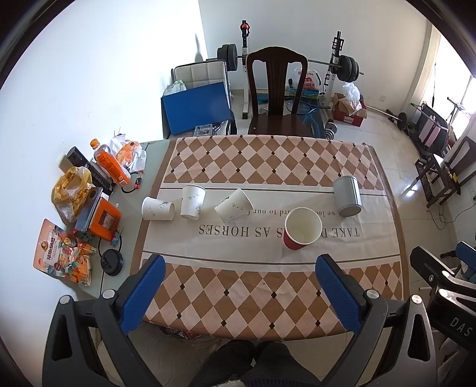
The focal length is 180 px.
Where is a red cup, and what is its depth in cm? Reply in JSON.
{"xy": [301, 222], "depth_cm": 45.2}
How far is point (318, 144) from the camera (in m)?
0.666
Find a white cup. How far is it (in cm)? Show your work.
Pixel: (237, 204)
Edges: (219, 215), (247, 197)
Apparent span = sqrt((247 - 219)^2 + (215 - 197)^2) = 33 px
Physical span: about 9.1 cm
Distance = focal length * physical span / apparent span = 180 * 9.1 / 33 = 49.6 cm
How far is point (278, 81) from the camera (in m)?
1.076
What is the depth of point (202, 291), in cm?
44.0
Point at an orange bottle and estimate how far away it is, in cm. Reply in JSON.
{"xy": [103, 156], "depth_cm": 48.2}
